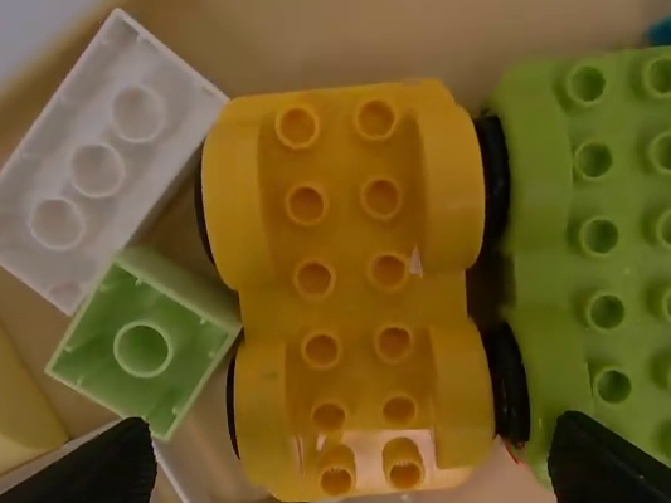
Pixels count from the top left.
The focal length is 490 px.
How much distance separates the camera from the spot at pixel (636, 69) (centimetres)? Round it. 10 centimetres
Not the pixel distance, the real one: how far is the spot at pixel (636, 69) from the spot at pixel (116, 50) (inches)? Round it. 5 inches
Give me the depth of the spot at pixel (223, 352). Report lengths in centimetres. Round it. 11 centimetres
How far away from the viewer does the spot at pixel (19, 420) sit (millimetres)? 126 millimetres
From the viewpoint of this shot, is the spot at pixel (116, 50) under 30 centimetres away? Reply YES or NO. YES
